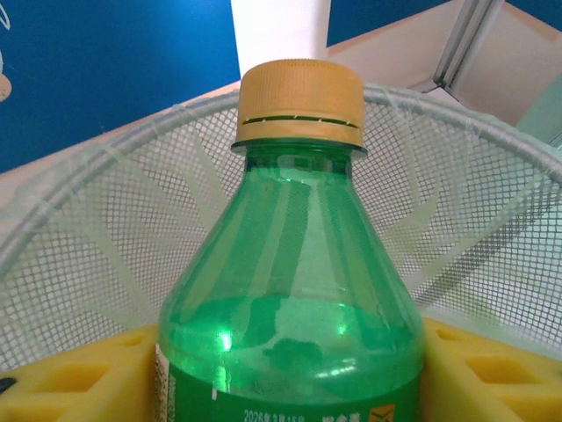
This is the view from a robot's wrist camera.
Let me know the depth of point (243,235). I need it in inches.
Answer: 3 in
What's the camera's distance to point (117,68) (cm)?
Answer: 33 cm
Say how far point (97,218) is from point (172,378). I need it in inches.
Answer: 5 in
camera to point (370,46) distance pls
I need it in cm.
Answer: 49 cm
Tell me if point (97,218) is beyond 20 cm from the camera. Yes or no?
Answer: No
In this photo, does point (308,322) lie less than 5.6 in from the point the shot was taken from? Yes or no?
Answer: Yes
